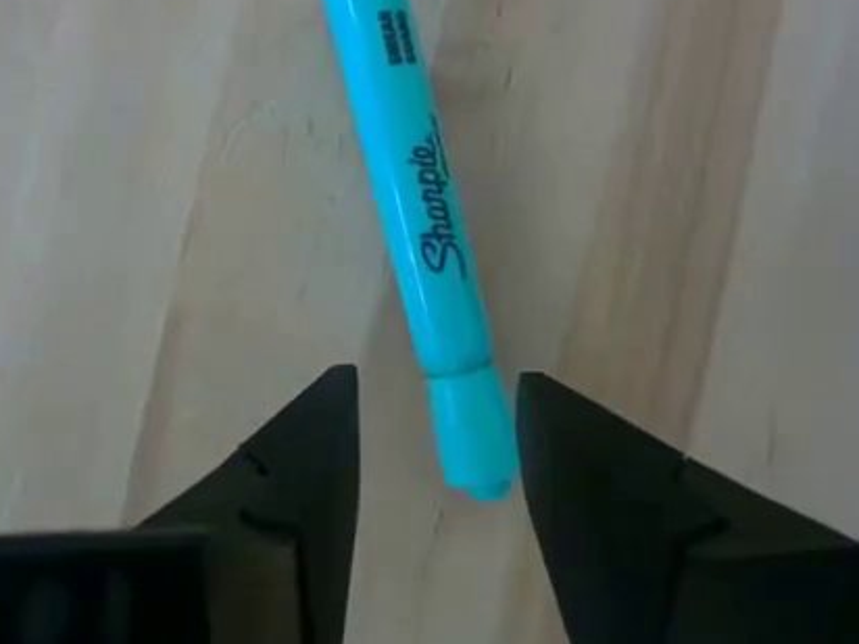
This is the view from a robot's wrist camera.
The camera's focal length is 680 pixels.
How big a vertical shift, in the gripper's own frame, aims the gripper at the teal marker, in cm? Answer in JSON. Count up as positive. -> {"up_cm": 2.2}
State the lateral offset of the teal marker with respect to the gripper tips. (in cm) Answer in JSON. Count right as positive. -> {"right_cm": -0.3}
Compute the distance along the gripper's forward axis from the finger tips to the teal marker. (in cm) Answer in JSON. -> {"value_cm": 3.4}
